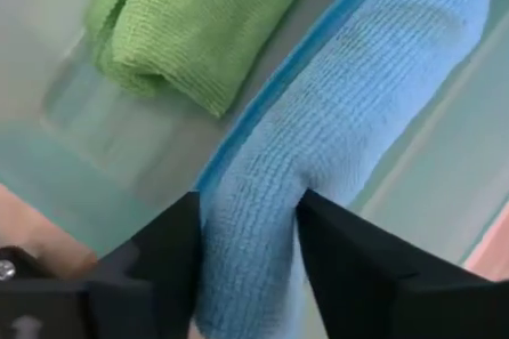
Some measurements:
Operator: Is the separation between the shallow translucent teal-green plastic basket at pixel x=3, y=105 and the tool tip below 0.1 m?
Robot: nope
